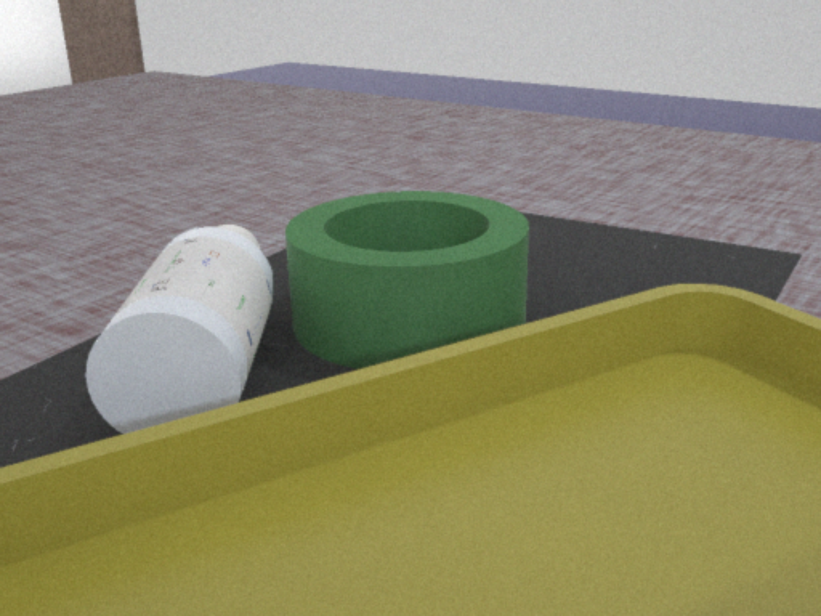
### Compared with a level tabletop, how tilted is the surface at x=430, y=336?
90°

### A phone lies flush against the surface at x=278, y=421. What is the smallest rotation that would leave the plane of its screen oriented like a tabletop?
90°

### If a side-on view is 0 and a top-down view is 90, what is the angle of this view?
23°

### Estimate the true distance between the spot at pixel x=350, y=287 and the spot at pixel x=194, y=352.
3.1 inches

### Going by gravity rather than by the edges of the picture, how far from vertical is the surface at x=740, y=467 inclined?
90°

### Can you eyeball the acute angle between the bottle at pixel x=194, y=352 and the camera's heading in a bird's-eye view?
0°

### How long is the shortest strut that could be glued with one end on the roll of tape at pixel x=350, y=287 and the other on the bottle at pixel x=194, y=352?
0.3 inches

